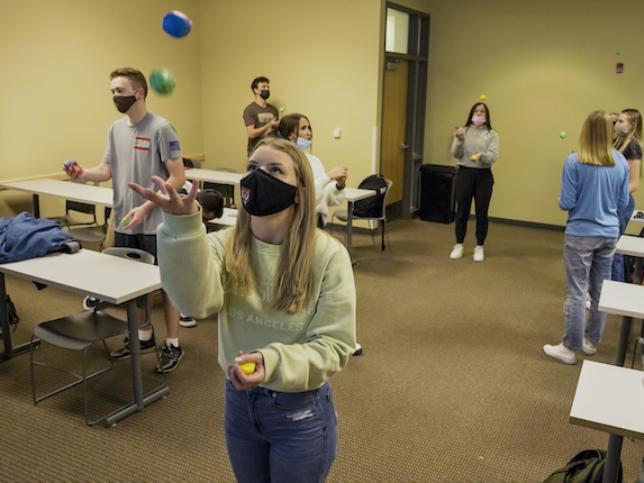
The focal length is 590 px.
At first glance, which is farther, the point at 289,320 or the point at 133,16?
the point at 133,16

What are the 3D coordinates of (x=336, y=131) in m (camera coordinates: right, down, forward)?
(0.18, -1.36, 7.31)

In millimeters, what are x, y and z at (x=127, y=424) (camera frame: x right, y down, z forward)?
(-1021, 959, 3099)

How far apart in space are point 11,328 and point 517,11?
21.6 feet

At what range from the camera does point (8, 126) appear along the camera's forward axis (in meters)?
5.85

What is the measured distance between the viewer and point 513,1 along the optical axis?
24.0 feet

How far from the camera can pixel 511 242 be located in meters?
7.11

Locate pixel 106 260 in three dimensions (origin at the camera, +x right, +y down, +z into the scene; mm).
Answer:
(-1233, 106, 3374)

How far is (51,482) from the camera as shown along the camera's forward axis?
2.64 metres

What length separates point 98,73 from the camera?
260 inches

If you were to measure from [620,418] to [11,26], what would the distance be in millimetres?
6110

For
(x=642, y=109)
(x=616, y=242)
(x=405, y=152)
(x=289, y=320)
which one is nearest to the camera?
(x=289, y=320)

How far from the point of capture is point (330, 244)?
58.7 inches

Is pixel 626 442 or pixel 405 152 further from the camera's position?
pixel 405 152

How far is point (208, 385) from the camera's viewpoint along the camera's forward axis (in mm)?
3482

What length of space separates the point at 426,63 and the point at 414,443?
628 centimetres

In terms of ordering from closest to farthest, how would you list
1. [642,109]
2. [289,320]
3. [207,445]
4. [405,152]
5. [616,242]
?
[289,320], [207,445], [616,242], [642,109], [405,152]

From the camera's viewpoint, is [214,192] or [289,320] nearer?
[289,320]

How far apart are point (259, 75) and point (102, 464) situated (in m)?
5.87

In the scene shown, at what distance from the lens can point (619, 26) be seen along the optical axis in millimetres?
6826

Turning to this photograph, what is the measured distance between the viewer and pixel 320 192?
3.38 metres

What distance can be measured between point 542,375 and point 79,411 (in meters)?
2.76

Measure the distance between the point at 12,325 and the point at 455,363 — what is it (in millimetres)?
3153
